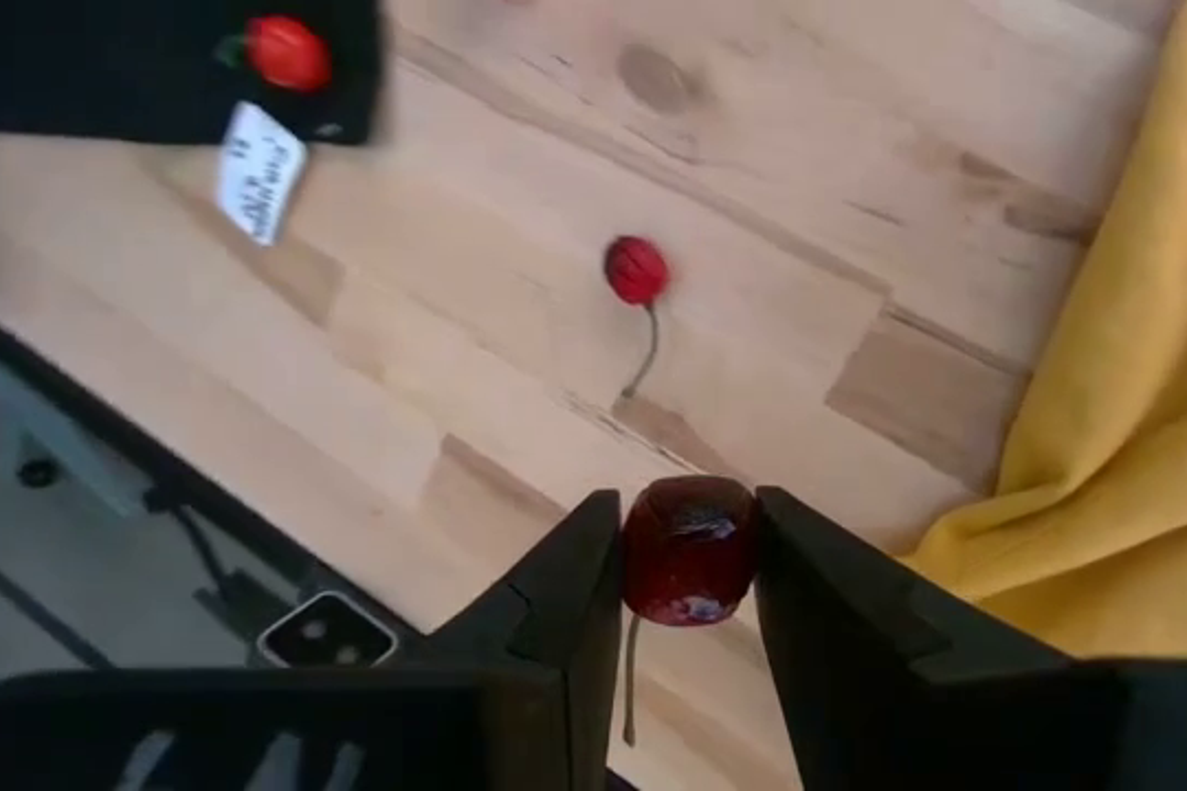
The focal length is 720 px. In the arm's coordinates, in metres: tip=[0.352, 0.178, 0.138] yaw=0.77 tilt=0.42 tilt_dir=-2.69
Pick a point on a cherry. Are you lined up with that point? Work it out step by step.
Cherry: at (684, 548)
Where the gripper would land: (691, 520)
Offset right in the image ≈ 0.004 m
Offset up in the image ≈ 0.002 m
Image right, in the arm's axes = (cos(yaw), sin(yaw)) = (cos(0.77), sin(0.77)) = (0.718, 0.696)
Image up, in the arm's axes = (-sin(yaw), cos(yaw)) = (-0.696, 0.718)
Move = offset right × image right + offset up × image up = 0.004 × (0.718, 0.696) + 0.002 × (-0.696, 0.718) = (0.001, 0.004) m
New position = tip + move = (0.352, 0.178) + (0.001, 0.004) = (0.353, 0.182) m
Length of the move = √(0.001² + 0.004²) = 0.004 m
Lined up (within 0.02 m)? 0.004 < 0.02, so yes
